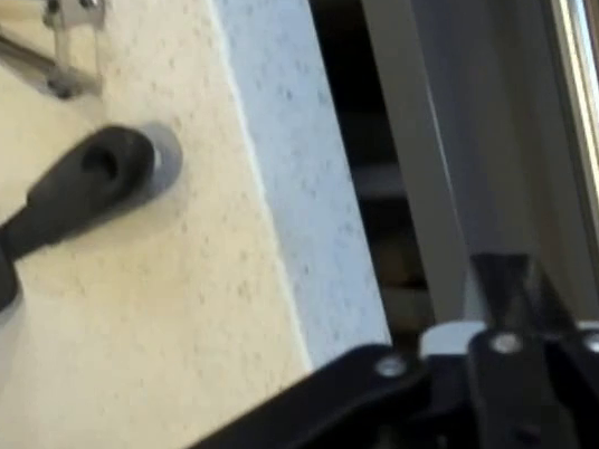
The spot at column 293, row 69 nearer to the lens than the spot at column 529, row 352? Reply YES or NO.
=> NO
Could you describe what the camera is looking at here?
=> The camera looks down on a pale, speckled countertop with a black handled object on it and part of a metal and clear item in the corner. Beside the counter's edge there is a dark gap and a grey panel with a shiny strip further right. Black parts of the gripper show at the bottom.
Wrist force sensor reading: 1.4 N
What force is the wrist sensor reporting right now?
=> 1.4 N
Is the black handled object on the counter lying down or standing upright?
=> It is lying down on the counter.
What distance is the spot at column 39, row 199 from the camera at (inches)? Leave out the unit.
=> 13.1
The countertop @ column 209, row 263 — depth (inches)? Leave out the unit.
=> 11.1
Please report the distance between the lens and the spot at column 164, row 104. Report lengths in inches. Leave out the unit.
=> 10.7
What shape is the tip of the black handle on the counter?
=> Rounded
